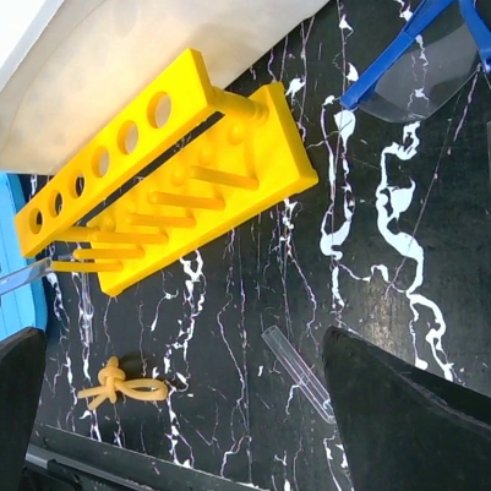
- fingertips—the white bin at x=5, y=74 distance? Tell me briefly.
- About 18.8 centimeters straight-line.
